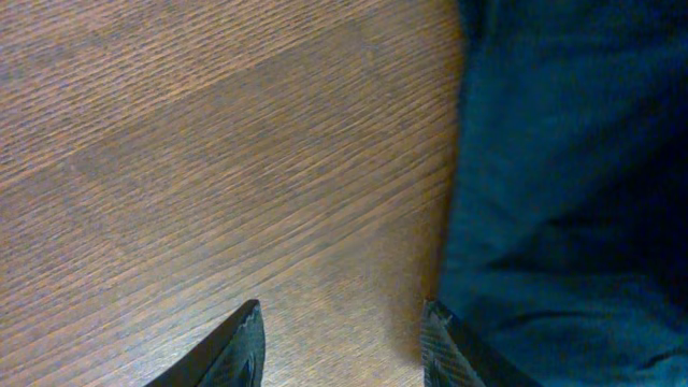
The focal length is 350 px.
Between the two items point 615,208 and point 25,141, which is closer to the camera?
point 25,141

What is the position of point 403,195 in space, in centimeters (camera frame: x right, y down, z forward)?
(3.3, 0.0, 19.4)

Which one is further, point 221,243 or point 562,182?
point 562,182

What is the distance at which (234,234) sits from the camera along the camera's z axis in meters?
0.180

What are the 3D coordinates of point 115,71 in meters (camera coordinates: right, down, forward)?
(-0.105, -0.056, 0.158)

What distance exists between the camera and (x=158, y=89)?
0.534 ft

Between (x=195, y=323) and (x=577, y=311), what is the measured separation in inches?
8.86

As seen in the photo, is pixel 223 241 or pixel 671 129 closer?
pixel 223 241

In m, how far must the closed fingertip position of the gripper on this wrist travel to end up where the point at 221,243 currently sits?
0.105

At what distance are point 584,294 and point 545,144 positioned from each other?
9.8 cm

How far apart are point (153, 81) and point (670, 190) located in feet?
0.987

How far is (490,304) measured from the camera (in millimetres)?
205

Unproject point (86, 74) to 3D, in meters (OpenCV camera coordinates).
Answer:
(-0.117, -0.054, 0.156)

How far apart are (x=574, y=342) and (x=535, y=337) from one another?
0.028 meters

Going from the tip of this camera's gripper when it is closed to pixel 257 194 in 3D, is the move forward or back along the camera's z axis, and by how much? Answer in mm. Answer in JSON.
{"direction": "forward", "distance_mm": 84}

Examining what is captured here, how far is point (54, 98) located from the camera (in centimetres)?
15.5

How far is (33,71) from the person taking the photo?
152 millimetres

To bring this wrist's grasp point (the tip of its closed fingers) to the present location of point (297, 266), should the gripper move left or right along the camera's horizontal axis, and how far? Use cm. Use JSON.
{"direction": "left", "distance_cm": 2.5}

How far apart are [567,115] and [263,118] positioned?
166 mm

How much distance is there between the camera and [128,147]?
6.45 inches

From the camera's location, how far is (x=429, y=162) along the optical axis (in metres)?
0.195

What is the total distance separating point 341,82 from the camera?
7.03 inches

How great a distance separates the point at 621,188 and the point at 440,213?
0.372 feet

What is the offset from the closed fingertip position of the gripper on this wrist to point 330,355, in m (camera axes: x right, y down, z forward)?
(-0.007, 0.059, 0.105)

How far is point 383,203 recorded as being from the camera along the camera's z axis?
19.3 cm
